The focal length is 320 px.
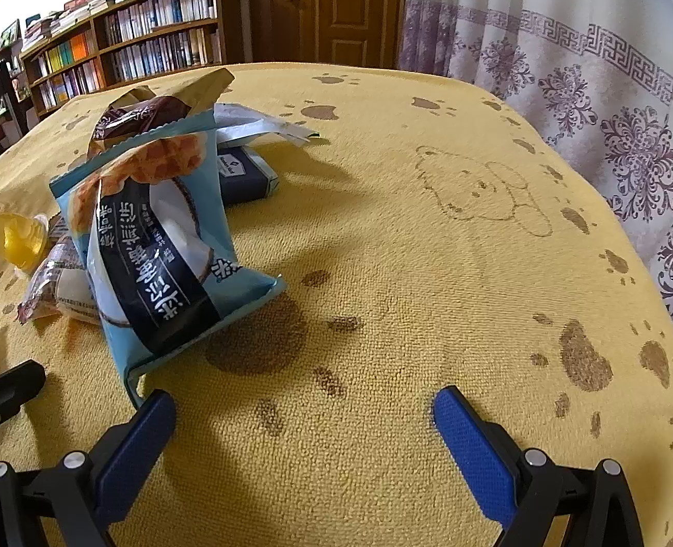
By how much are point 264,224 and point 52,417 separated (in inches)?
5.85

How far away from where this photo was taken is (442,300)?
0.469 ft

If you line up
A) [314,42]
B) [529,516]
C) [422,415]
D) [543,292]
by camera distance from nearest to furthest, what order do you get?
[529,516] < [422,415] < [543,292] < [314,42]

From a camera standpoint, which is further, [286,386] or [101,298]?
[286,386]

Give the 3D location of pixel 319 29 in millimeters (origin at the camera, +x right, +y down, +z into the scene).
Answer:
(-47, -1272, 1289)

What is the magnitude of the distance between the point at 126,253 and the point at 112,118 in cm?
11.2

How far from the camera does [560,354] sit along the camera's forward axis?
127mm

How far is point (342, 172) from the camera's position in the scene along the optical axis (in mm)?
209

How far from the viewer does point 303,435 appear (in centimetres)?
10.0

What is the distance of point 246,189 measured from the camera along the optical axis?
0.172 m

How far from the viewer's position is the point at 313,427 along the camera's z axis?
0.102 m

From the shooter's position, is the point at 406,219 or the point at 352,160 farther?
the point at 352,160

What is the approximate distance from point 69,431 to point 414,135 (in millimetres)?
317

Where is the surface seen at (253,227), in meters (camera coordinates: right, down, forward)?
(-0.044, -0.025, 0.167)

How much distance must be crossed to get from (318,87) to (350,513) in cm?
41.0

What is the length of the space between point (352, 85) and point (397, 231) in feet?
0.972

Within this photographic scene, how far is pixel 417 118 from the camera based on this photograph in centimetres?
29.7

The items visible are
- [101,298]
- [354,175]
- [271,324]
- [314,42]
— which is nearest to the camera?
[101,298]

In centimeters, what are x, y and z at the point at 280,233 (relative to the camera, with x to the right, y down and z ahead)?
(-2.9, -2.1, 16.5)

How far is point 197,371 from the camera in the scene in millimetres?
112

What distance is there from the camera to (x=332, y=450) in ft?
0.317

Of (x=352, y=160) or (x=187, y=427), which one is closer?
(x=187, y=427)

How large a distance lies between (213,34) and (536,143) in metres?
1.568
